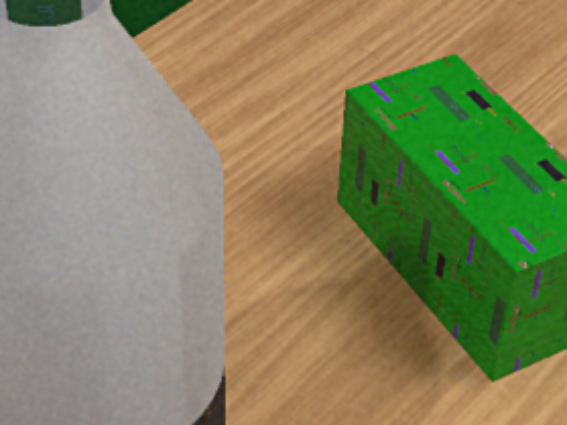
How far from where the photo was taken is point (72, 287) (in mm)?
355

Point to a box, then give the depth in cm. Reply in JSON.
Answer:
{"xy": [480, 214], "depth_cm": 61.1}

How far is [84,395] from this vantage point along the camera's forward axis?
38.6 cm

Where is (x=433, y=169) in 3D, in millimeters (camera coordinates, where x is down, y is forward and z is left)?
(-20, 633, -70)

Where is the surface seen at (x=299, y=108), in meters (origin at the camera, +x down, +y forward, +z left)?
(-0.060, 0.786, -0.009)

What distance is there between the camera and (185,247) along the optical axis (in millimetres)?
368

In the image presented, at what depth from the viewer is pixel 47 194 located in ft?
1.144

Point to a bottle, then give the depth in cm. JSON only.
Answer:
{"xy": [84, 318], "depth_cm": 36.4}

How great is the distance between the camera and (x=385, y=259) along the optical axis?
0.697 metres

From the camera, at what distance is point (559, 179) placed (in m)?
0.630

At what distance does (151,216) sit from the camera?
360mm

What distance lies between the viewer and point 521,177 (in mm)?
630
